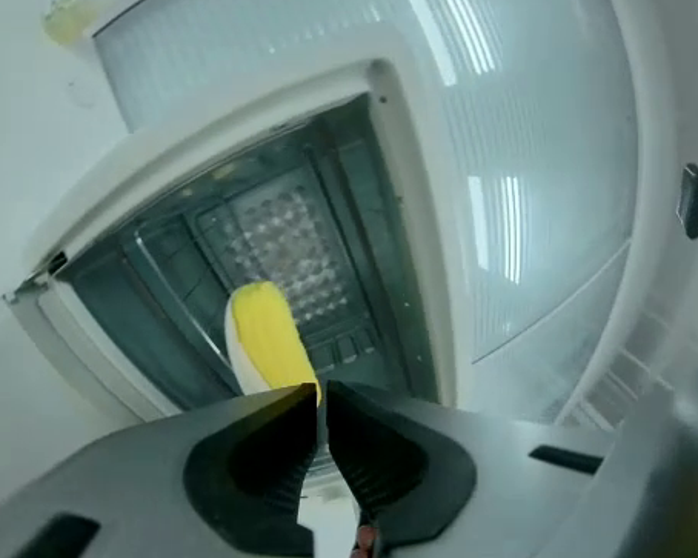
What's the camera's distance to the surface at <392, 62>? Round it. 3in
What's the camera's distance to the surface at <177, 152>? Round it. 3in
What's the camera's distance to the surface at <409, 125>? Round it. 4in
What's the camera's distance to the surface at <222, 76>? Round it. 9in
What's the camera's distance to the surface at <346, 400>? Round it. 4in
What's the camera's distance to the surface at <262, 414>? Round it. 3in
